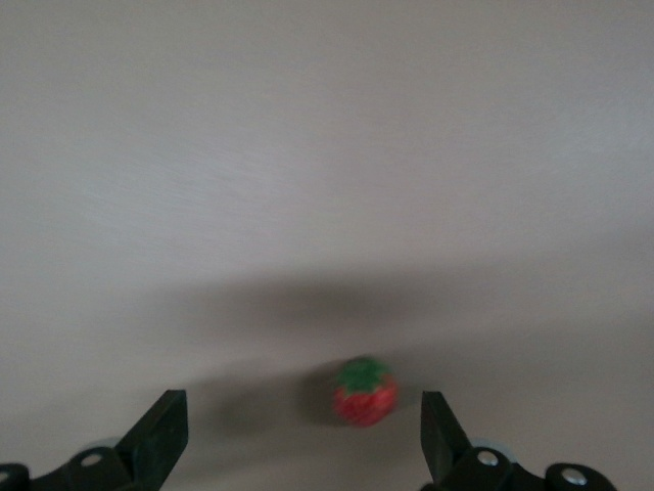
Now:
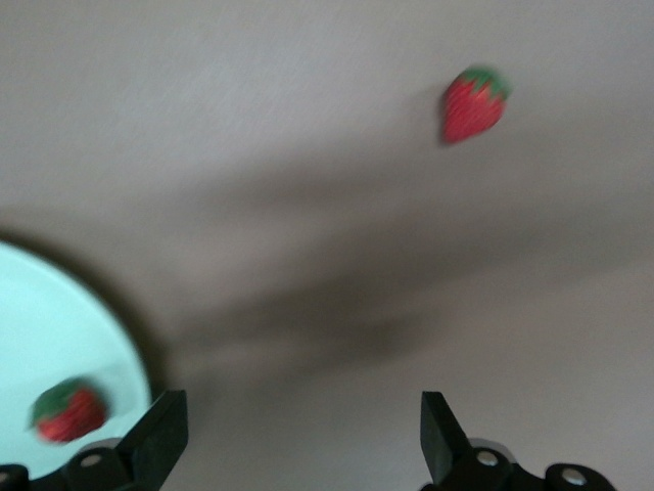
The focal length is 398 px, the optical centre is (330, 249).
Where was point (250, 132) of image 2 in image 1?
out of view
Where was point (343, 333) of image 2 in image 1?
out of view
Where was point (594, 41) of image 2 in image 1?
[347, 221]
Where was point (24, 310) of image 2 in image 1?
out of view
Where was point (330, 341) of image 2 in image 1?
out of view
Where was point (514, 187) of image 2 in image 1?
[260, 362]
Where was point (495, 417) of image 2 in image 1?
out of view
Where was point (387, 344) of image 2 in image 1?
out of view
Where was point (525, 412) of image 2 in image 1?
out of view
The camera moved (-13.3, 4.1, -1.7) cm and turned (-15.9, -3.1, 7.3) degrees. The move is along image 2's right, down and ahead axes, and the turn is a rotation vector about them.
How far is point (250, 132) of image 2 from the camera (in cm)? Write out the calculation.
Same point in image 1: out of view, so can't triangulate
Depth by eye ≈ 21.6 cm
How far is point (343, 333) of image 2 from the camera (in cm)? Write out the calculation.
Same point in image 1: out of view, so can't triangulate
Depth by eye ≈ 25.4 cm
